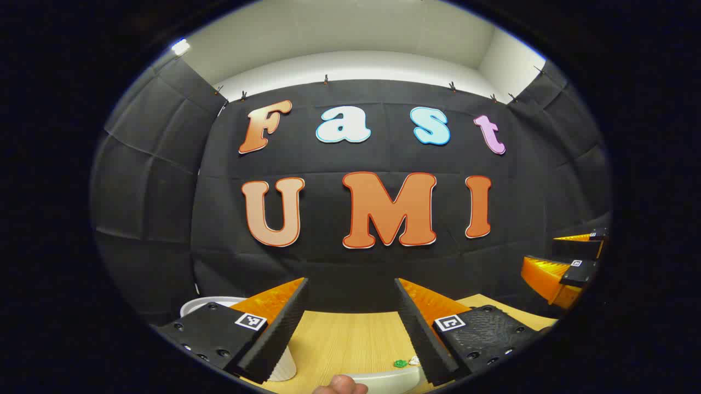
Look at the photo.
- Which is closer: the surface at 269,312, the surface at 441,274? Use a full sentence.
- Comparing the surface at 269,312 and the surface at 441,274, the smaller distance from the camera belongs to the surface at 269,312.
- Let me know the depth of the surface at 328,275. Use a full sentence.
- In camera coordinates, the surface at 328,275 has a depth of 64.6 centimetres.
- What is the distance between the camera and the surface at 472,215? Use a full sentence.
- The depth of the surface at 472,215 is 67.0 centimetres.
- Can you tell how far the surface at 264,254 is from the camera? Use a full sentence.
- The surface at 264,254 has a depth from the camera of 67.1 centimetres.
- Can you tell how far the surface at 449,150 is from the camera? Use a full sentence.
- The photo places the surface at 449,150 at a depth of 68.7 centimetres.
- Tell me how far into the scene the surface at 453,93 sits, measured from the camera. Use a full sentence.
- The surface at 453,93 is at a depth of 71.6 centimetres.
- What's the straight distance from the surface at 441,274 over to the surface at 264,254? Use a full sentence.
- Taking depth into account, the surface at 441,274 and the surface at 264,254 are 79.7 centimetres apart.
